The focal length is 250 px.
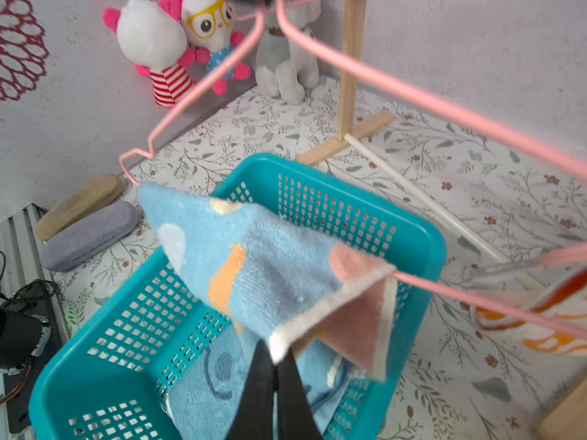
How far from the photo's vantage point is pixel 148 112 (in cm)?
57.4

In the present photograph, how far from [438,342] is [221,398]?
0.252 m

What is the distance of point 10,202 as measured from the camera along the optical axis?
467 mm

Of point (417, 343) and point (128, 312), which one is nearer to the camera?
point (128, 312)

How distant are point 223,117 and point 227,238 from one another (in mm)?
533

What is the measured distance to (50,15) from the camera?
38.1 cm

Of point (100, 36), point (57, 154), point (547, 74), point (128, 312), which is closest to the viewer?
point (128, 312)

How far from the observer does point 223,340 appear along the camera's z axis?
0.948ft

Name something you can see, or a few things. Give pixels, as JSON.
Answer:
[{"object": "light blue towel", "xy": [248, 259]}, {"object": "pink wire hanger", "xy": [417, 94]}]

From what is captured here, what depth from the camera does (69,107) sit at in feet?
1.515

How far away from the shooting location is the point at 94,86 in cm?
47.4

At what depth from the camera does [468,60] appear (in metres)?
0.465

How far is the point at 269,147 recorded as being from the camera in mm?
516

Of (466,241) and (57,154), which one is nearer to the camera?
(466,241)

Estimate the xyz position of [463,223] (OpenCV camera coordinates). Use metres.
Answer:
(0.237, 0.004, 0.368)

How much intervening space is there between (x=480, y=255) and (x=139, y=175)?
621 millimetres

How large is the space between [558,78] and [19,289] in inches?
36.61

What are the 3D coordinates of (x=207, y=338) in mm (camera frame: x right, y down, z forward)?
(-116, 147, 321)
